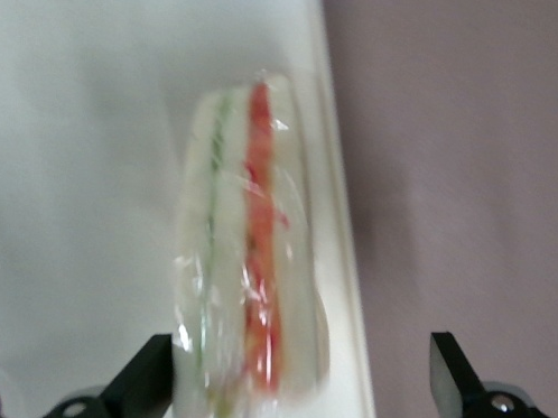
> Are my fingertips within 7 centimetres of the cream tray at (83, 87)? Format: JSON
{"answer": false}
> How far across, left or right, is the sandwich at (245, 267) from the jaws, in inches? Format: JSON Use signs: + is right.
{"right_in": -0.7}
